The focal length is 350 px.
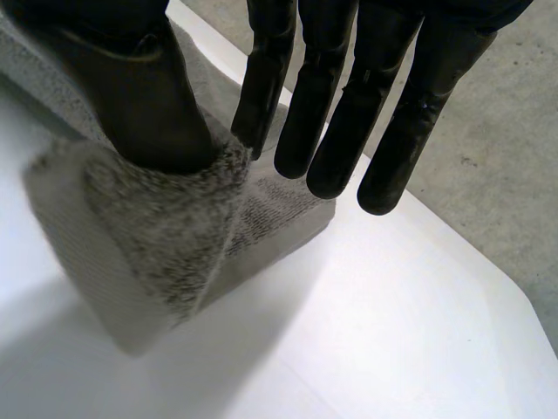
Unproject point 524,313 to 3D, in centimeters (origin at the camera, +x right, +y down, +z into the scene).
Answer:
(38.2, 16.5, 52.3)

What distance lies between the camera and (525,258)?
0.607 meters

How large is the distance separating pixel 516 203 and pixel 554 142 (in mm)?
111

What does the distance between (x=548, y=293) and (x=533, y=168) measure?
229 mm

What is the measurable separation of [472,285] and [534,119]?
293 mm

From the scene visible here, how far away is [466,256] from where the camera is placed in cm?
56.7

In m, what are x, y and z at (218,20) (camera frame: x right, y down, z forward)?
(-0.121, -0.392, 0.719)

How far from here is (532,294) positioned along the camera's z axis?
24.33 inches

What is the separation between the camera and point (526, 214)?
0.589 m

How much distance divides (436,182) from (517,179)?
127 mm

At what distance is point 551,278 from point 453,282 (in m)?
0.276

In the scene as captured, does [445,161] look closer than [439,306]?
No

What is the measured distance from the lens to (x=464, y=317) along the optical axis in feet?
1.338

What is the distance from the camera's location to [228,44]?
2.312ft

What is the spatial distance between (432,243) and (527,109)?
0.269 meters

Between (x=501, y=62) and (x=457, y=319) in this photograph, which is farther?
(x=501, y=62)

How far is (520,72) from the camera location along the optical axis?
53.9 centimetres

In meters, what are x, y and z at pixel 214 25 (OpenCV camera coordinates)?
(-0.132, -0.384, 0.726)

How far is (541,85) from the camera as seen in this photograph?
533 millimetres

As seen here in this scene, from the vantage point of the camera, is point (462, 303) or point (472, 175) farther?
point (472, 175)

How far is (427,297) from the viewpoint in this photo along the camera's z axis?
40.0 cm
